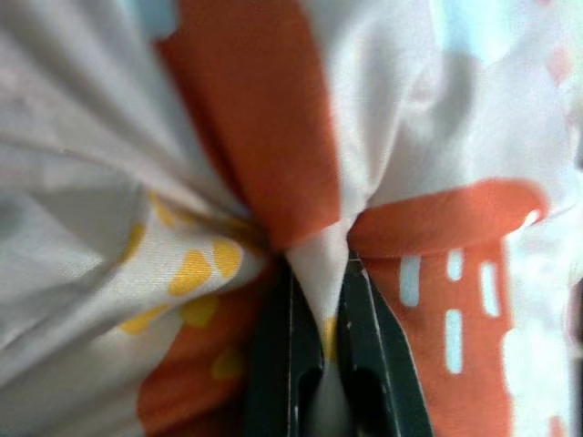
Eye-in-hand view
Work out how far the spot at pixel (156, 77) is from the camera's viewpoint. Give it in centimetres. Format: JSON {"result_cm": 7}
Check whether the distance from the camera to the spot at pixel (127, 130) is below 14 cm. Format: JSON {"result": true}
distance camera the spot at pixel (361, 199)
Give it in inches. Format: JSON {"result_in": 3}
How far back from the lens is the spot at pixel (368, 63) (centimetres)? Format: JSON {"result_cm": 7}
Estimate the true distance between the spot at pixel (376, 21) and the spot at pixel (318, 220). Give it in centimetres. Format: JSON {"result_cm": 4}
